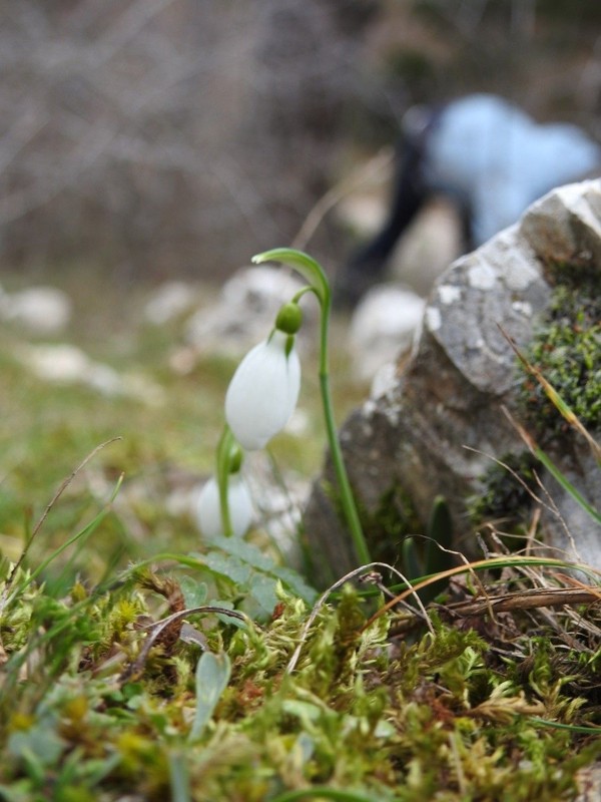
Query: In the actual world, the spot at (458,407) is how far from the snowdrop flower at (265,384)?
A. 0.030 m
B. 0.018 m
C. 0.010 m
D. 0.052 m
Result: D
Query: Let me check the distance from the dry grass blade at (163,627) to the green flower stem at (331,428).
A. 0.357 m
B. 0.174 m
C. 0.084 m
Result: C
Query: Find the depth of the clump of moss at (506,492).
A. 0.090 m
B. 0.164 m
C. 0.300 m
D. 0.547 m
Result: C
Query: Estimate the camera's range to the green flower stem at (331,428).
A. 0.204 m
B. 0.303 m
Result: B
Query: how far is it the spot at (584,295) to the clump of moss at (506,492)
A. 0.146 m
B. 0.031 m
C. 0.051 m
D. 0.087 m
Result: C
